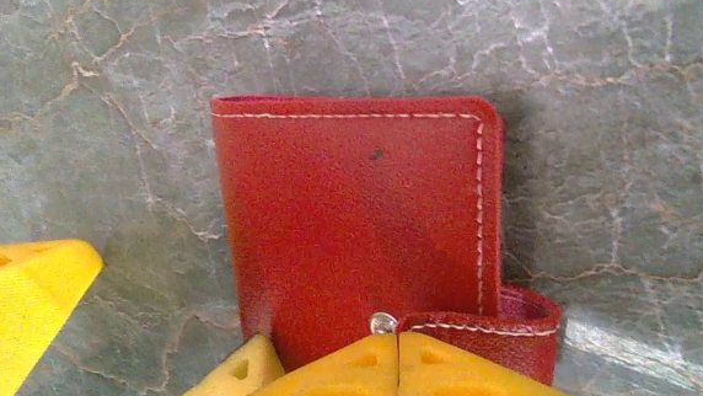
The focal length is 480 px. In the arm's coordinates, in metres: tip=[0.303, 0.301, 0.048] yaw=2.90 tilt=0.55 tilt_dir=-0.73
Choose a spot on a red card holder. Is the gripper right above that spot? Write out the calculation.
Red card holder: pixel (361, 203)
Spot straight below the gripper: (423, 331)
Offset right in the image ≈ -0.016 m
Offset up in the image ≈ 0.026 m
Image right, in the arm's axes = (cos(yaw), sin(yaw)) = (cos(2.90), sin(2.90)) = (-0.971, 0.239)
Image up, in the arm's axes = (-sin(yaw), cos(yaw)) = (-0.239, -0.971)
Move = offset right × image right + offset up × image up = -0.016 × (-0.971, 0.239) + 0.026 × (-0.239, -0.971) = (0.009, -0.029) m
Goal = tip + move = (0.303, 0.301) + (0.009, -0.029) = (0.312, 0.272) m
Distance to move = √(0.009² + (-0.029)²) = 0.030 m
Lined up (within 0.02 m)? 0.030 ≥ 0.02, so no
